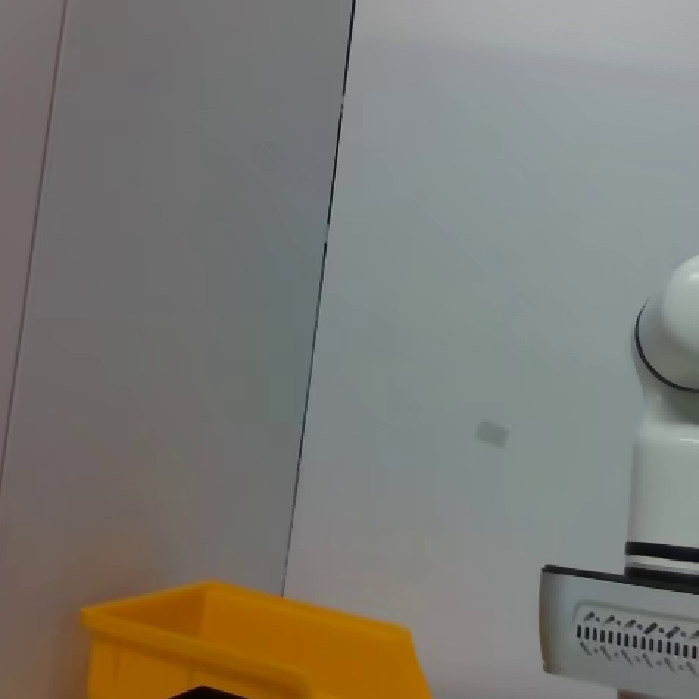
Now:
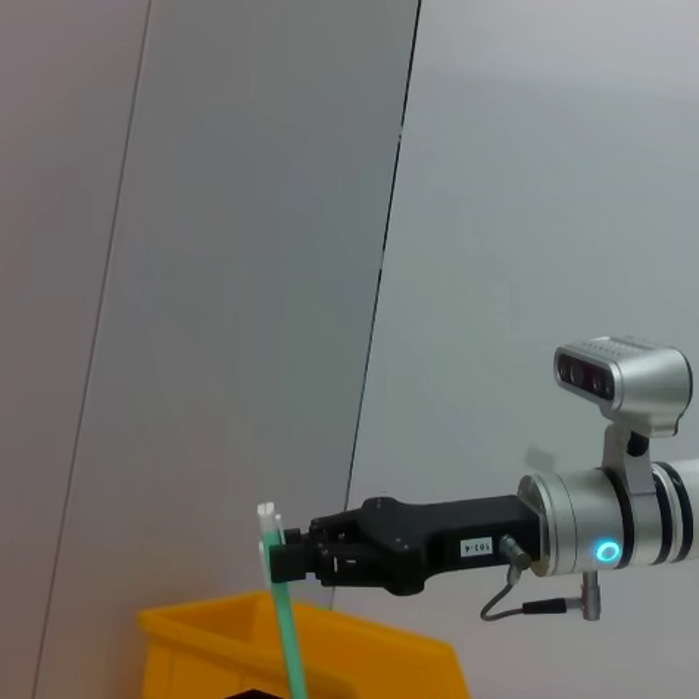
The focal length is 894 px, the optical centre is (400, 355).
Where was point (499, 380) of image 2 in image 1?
[450, 356]
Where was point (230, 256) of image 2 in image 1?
[166, 235]
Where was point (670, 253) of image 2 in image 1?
[618, 224]
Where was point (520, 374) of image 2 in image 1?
[470, 349]
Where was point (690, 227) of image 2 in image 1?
[638, 197]
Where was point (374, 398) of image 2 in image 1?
[323, 377]
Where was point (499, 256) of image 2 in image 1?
[447, 230]
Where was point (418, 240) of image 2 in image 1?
[364, 214]
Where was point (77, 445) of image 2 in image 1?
[6, 438]
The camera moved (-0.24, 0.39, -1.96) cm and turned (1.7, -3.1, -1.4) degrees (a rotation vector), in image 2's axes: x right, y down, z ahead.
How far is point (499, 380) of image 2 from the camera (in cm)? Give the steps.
Match in image 1: (450, 356)
Lens distortion: small
With the camera's turn undone = (450, 356) rotated by (-1.7, 3.1, 1.4) degrees = (498, 384)
Shift in y = 384 − 380 = 4 px, too small to triangulate
Depth by eye ≈ 92.4 cm
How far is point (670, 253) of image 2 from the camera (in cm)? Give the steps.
Match in image 1: (618, 224)
Lens distortion: small
With the camera's turn undone = (618, 224) rotated by (-1.7, 3.1, 1.4) degrees = (672, 255)
Shift in x = 672 − 670 = 2 px, too small to triangulate
Depth by eye ≈ 88.9 cm
